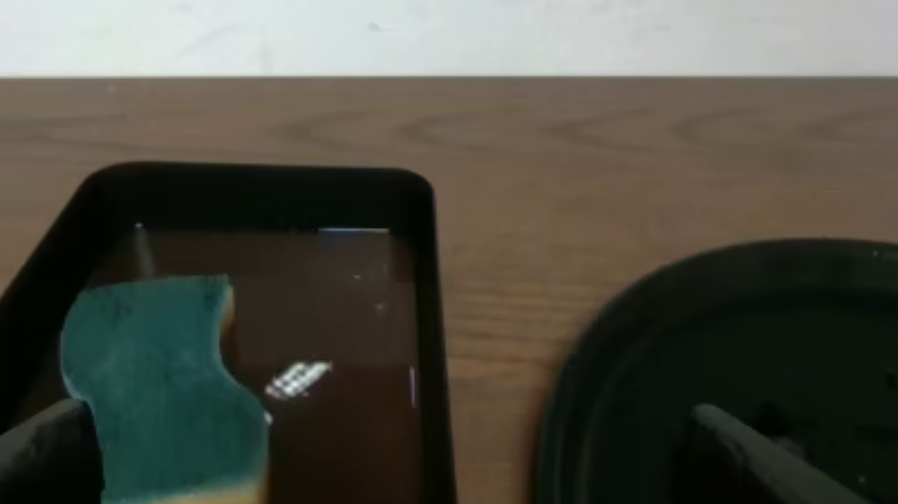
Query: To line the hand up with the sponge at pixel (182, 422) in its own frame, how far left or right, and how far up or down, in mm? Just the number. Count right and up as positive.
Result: -74, -120
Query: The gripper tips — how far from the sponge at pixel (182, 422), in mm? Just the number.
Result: 189
